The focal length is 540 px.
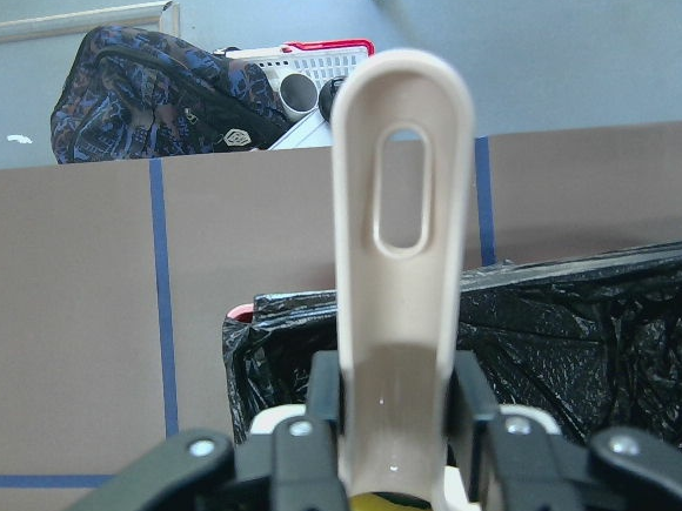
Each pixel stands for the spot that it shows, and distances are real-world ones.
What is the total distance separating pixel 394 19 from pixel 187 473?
1333 millimetres

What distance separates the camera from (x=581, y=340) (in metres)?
0.356

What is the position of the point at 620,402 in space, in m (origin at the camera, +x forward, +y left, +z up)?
(0.353, -0.184, -0.097)

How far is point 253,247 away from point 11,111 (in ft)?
4.346

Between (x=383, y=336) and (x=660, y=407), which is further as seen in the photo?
(x=660, y=407)

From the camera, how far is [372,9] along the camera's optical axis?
1.293 meters

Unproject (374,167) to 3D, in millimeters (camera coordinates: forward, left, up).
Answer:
(140, -9, 23)

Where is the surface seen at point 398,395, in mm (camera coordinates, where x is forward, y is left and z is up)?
(154, -16, -40)

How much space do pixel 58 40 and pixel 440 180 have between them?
5.129 feet

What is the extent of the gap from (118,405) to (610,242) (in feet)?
1.209

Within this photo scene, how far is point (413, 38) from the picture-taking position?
4.148ft

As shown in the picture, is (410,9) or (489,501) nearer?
(489,501)

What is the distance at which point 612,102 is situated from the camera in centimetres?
119.0

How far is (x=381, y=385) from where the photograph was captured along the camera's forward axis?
6.10 inches

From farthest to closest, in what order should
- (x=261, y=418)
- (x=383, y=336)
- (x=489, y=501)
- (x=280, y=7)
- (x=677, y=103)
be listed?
1. (x=280, y=7)
2. (x=677, y=103)
3. (x=383, y=336)
4. (x=261, y=418)
5. (x=489, y=501)

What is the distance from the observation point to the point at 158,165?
0.402 metres

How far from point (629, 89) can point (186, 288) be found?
1.153 meters

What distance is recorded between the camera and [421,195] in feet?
1.257

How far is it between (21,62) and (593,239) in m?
1.515

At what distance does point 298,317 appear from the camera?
0.883 feet

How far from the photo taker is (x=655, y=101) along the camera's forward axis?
117.9cm

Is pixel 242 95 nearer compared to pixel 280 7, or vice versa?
pixel 242 95

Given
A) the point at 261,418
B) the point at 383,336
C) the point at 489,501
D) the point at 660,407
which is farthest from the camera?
the point at 660,407
